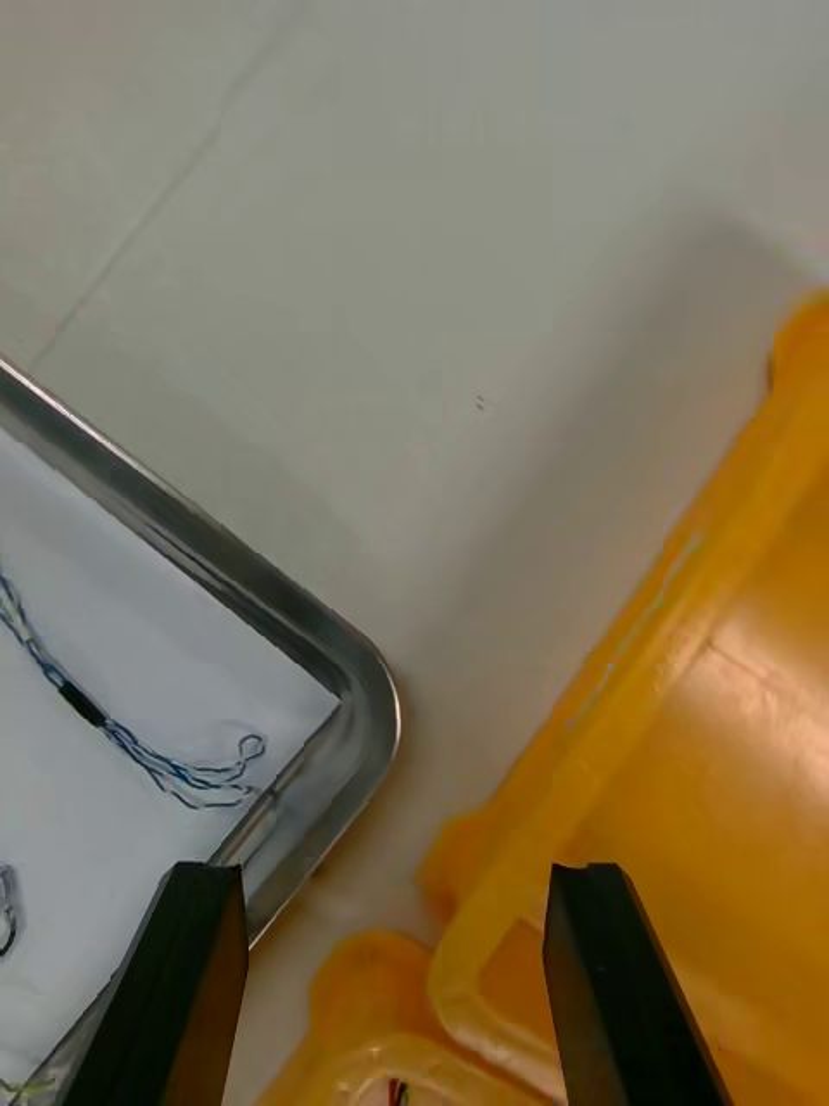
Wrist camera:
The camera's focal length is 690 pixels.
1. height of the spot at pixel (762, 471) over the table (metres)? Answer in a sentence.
Relative to the table, the height of the spot at pixel (762, 471) is 0.06 meters.
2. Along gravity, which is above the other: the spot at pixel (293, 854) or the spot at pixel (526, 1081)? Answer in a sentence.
The one that's higher is the spot at pixel (526, 1081).
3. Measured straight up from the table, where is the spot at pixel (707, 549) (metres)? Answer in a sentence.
Measured up from the table, the spot at pixel (707, 549) is at 0.06 meters.
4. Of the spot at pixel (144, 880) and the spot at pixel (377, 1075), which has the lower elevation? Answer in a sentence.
The one that's lower is the spot at pixel (144, 880).
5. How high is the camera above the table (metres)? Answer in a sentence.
The lens's height over the table is 0.26 meters.
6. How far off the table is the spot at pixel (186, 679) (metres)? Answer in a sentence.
Relative to the table, the height of the spot at pixel (186, 679) is 0.00 meters.
